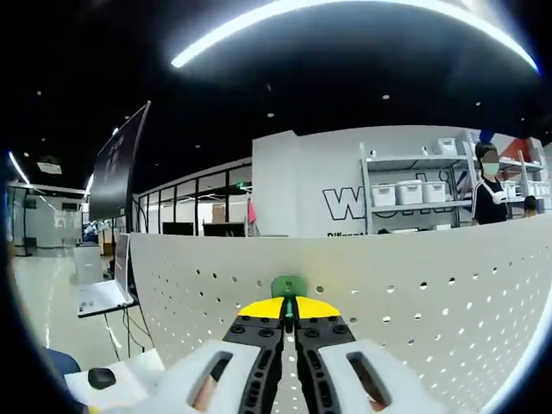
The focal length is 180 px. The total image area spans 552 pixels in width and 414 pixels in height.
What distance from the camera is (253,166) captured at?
9.470 feet

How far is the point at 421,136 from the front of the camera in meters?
2.089

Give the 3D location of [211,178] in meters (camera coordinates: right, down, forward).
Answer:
(-1.761, -0.782, 4.001)

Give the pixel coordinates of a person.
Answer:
(496, 185)

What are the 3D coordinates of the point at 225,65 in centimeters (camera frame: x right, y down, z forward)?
(-67.7, -162.3, 145.6)

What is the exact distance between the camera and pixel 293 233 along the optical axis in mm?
2572

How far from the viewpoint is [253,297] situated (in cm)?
14.5

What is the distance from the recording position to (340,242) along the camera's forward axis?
0.121m

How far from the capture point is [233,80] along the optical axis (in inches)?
67.00

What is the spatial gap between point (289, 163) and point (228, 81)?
1.488 metres

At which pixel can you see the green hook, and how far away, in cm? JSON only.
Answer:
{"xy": [287, 285], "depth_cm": 11.8}

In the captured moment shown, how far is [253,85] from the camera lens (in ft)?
6.005

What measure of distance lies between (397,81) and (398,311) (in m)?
2.503

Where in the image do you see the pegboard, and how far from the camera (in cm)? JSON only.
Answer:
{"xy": [415, 302], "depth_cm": 9.6}

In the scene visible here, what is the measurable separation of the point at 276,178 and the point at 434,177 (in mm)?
2385

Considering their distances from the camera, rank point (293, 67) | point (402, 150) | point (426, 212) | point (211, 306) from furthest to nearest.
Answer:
point (402, 150) > point (426, 212) > point (293, 67) > point (211, 306)

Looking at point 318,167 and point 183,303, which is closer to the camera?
point 183,303

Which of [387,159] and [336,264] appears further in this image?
[387,159]

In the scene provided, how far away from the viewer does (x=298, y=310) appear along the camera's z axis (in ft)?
0.299

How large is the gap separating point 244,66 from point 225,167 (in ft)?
8.267
